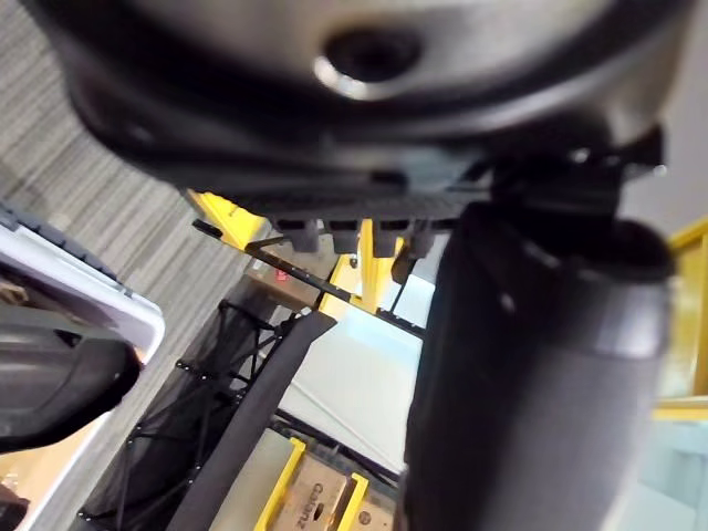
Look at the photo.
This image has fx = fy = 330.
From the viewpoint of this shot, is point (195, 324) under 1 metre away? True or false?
false
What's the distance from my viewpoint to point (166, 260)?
Looks like 1.267 metres.
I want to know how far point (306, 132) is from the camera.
Around 0.048 metres.
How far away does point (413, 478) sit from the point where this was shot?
0.064 metres from the camera.
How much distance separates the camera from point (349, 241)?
I'd say 0.116 metres.
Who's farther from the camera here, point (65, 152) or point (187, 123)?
I'd go with point (65, 152).
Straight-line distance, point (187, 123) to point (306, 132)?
Best guess: 0.016 metres.
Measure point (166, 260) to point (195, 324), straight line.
My estimate is 0.494 metres.
